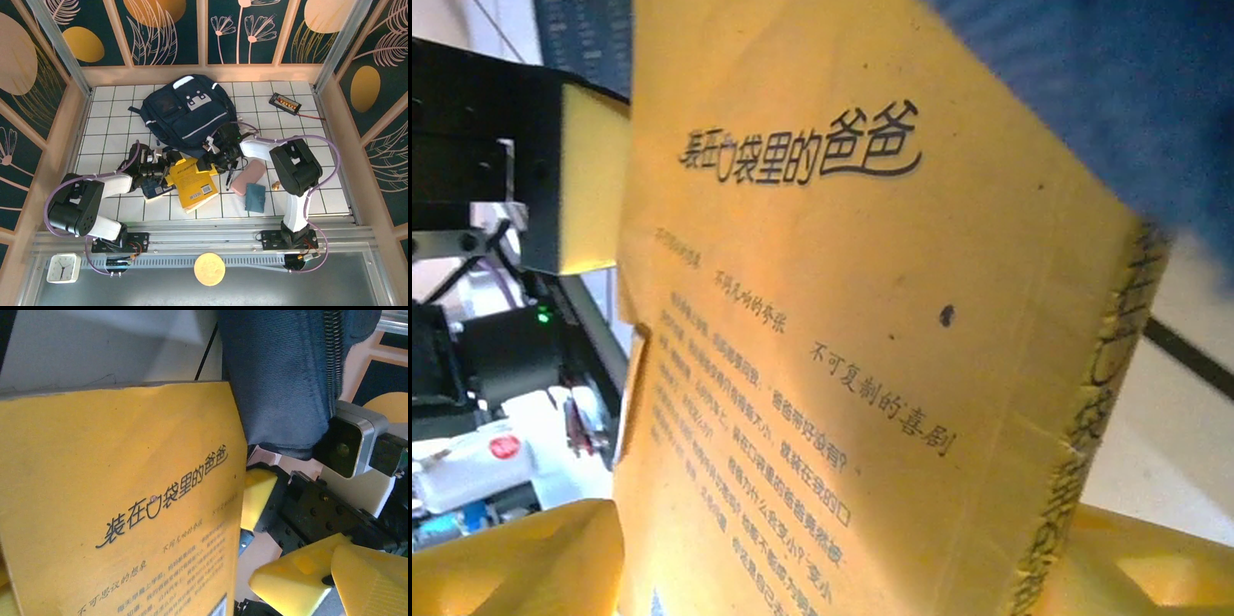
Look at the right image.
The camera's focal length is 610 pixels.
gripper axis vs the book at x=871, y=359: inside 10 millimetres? No
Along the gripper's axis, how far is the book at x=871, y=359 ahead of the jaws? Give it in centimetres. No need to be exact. 1 centimetre
